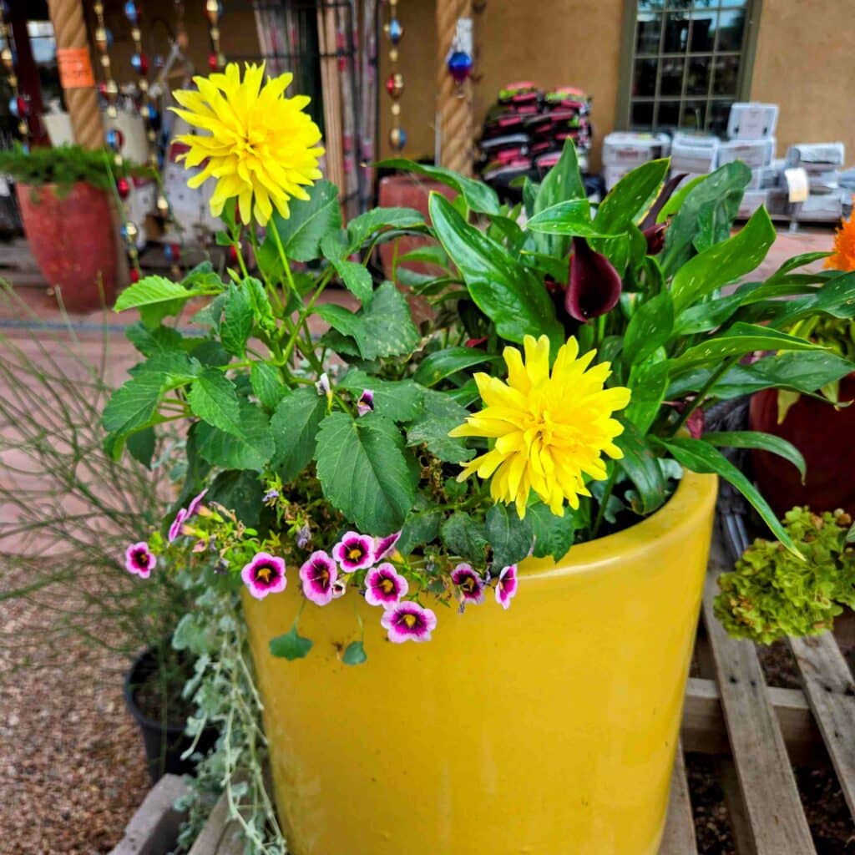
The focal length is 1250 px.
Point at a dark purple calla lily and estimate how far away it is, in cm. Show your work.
Pixel: (591, 283)
Edges: (583, 238), (594, 317)
Size in the image = √((594 - 583)² + (317 - 238)²) = 80 px
Real size ≈ 7.5 cm
Depth = focal length · real size / size in the image = 1250 · 7.5 / 80 = 117.2 cm
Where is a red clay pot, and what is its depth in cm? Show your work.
Pixel: (72, 241)
Edges: (48, 184), (99, 308)
Size in the image = √((99 - 48)² + (308 - 184)²) = 134 px
Real size ≈ 43.2 cm
Depth = focal length · real size / size in the image = 1250 · 43.2 / 134 = 403.0 cm
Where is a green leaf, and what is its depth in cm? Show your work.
Pixel: (739, 346)
Edges: (670, 361), (822, 347)
Size in the image = √((822 - 670)² + (361 - 347)²) = 153 px
Real size ≈ 14.1 cm
Depth = focal length · real size / size in the image = 1250 · 14.1 / 153 = 115.2 cm
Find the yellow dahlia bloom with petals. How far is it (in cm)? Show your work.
Pixel: (544, 426)
Edges: (508, 503), (577, 344)
Size in the image = √((577 - 508)² + (503 - 344)²) = 173 px
Real size ≈ 13.7 cm
Depth = focal length · real size / size in the image = 1250 · 13.7 / 173 = 99.0 cm
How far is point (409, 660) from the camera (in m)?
1.15
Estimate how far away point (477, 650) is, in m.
1.14
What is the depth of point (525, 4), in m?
4.36
